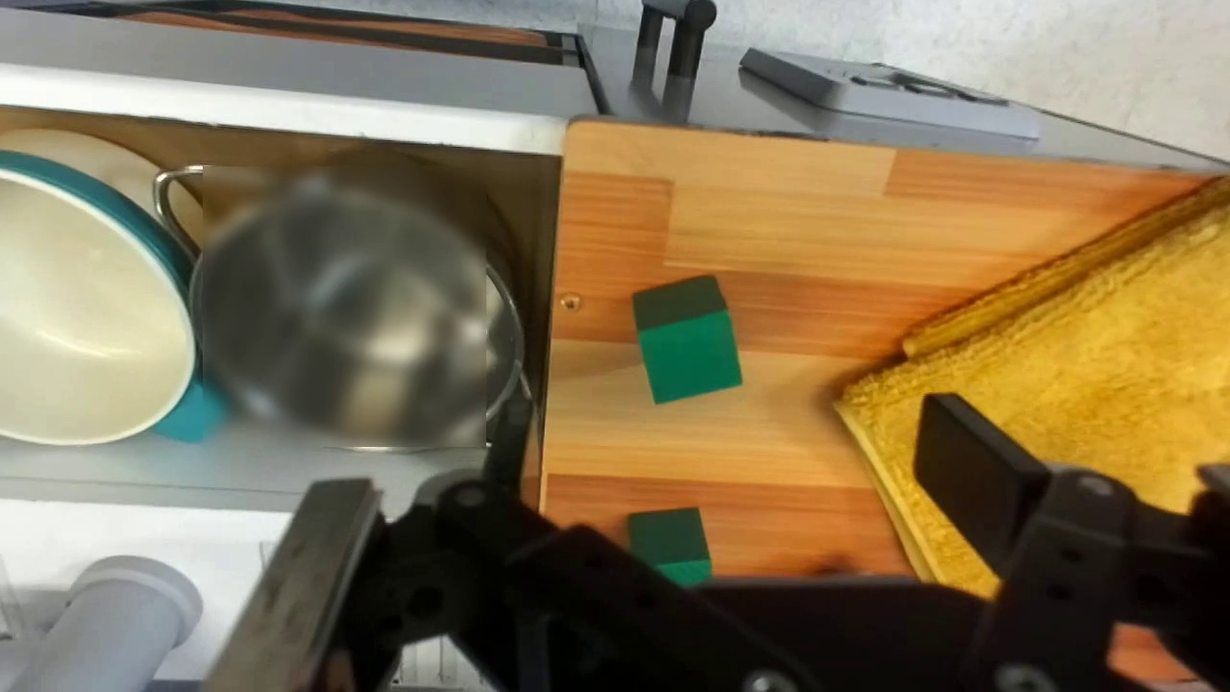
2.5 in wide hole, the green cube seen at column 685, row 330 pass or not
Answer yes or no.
Yes
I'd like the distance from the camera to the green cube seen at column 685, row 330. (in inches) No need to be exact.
~9 in
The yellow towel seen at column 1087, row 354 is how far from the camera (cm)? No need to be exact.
~25 cm
